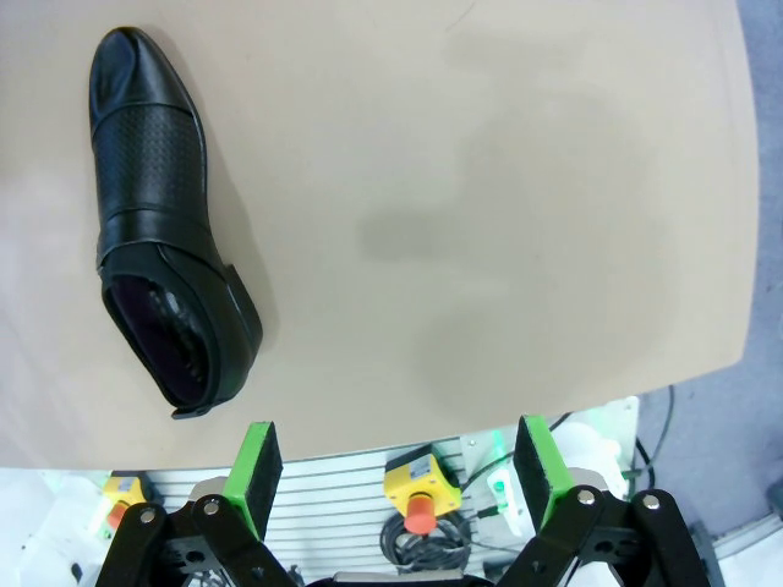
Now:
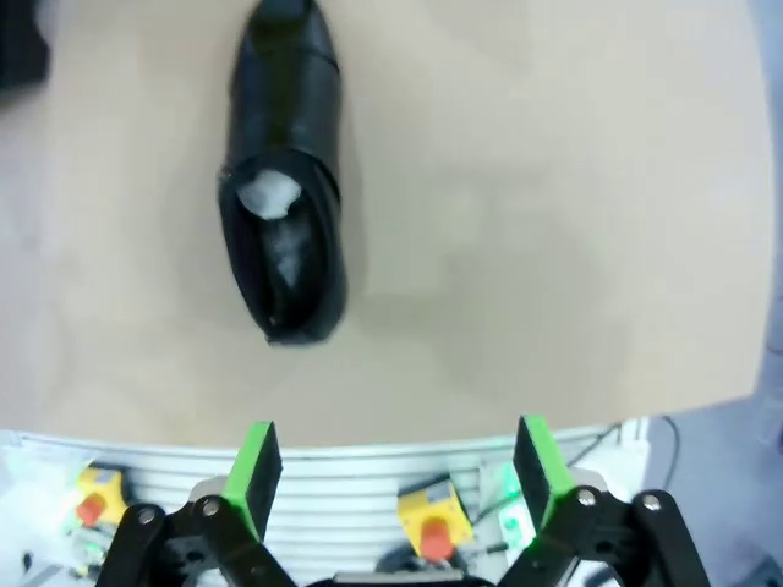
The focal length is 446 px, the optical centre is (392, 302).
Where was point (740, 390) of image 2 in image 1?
[728, 361]
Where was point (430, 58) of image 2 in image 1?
[289, 60]
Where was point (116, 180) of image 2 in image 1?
[41, 253]
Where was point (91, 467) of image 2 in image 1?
[113, 476]
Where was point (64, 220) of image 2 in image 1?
[14, 294]
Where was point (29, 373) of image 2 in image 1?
[32, 422]
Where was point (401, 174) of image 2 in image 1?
[286, 200]
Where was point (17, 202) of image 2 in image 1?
out of view
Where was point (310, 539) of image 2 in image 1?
[317, 511]
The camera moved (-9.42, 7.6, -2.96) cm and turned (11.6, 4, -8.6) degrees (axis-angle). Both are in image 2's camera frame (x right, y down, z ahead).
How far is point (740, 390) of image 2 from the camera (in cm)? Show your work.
In image 1: (728, 361)
Lens distortion: too large to triangulate
Depth by eye ~ 36.9 cm
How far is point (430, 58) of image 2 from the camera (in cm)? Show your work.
In image 1: (289, 60)
Lens distortion: too large to triangulate
Depth by eye ~ 30.8 cm
